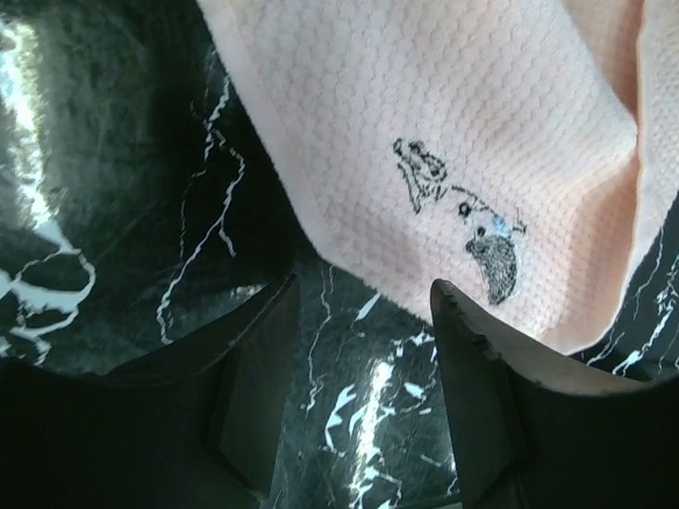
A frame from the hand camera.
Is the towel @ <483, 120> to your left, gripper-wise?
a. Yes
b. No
b. No

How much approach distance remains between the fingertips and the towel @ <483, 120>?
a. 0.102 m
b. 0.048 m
b. 0.048 m

